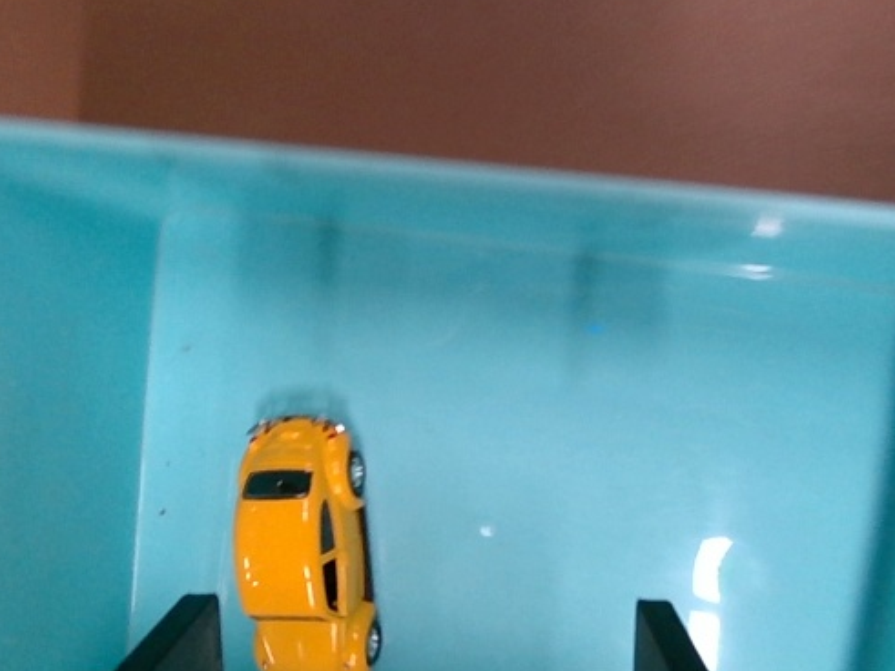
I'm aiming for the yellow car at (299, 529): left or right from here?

The yellow car at (299, 529) is positioned to the gripper's left.

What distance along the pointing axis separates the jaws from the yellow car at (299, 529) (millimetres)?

The yellow car at (299, 529) lies ahead of the gripper tips, along the gripper axis, by 84 millimetres.

